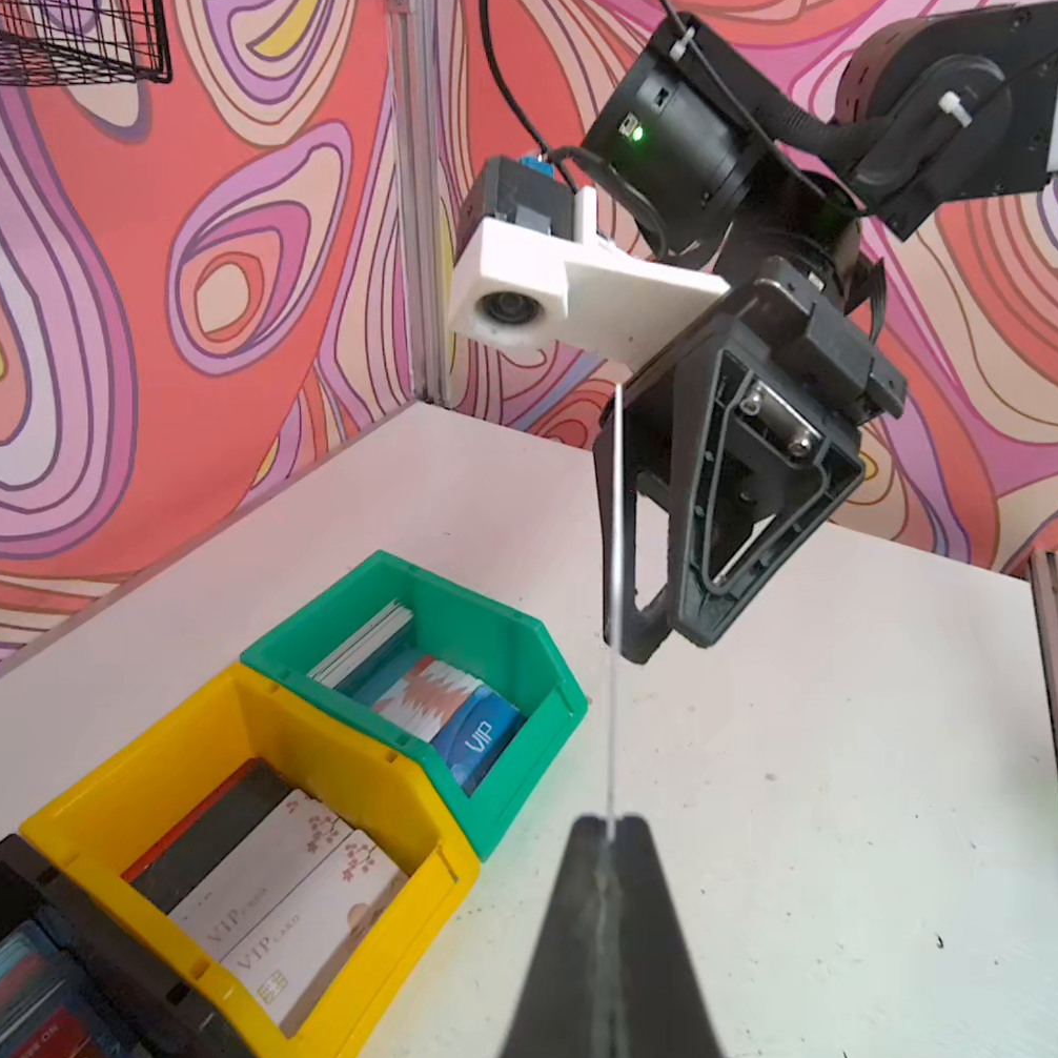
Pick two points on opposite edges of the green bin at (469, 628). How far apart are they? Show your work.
Real size ≈ 18.7 cm
Edges: (326, 590), (546, 768)
Apparent size = √((546 - 326)² + (768 - 590)²) = 283 px
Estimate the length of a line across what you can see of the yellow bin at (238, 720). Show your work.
Real size ≈ 18.5 cm
Edges: (150, 730), (401, 981)
Apparent size = √((401 - 150)² + (981 - 730)²) = 355 px
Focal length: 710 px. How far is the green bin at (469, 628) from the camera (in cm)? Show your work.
Depth = focal length × real size / apparent size = 710 × 18.7 / 283 = 46.9 cm
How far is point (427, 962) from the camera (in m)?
0.37
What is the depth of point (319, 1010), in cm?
30.5
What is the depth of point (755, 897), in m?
0.41
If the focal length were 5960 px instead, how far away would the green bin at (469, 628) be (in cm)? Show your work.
Depth = focal length × real size / apparent size = 5960 × 18.7 / 283 = 393.8 cm
